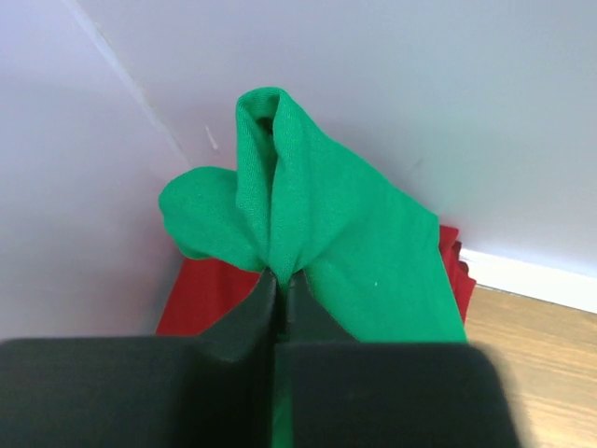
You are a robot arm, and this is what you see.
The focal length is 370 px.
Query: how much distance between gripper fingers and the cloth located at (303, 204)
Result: approx. 0.030 meters
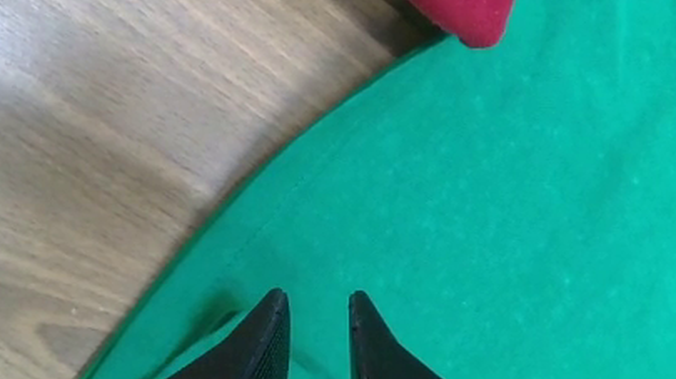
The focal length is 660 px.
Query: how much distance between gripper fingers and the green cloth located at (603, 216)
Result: approx. 0.162 meters
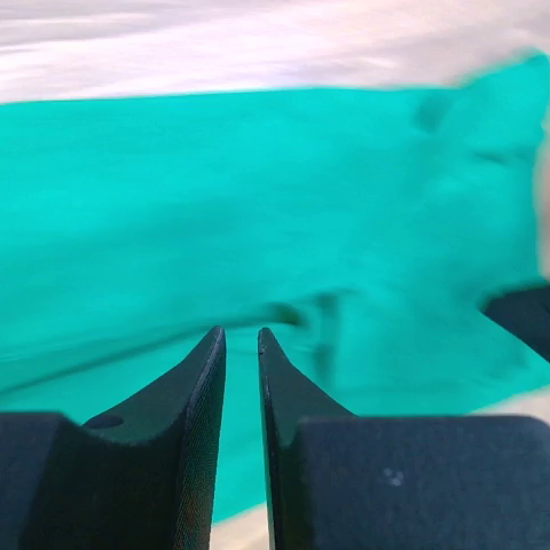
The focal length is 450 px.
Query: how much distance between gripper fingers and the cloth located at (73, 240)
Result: approx. 0.117 meters
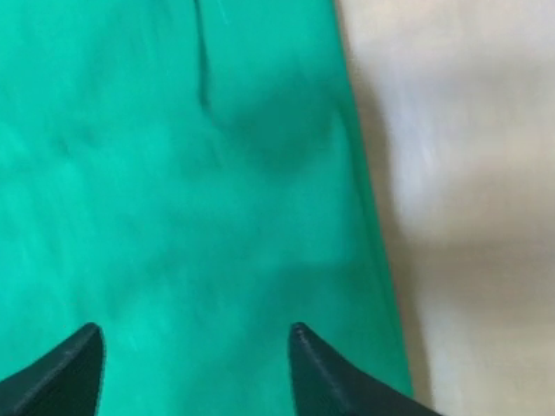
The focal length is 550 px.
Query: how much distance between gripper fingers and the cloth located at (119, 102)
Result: approx. 0.118 meters
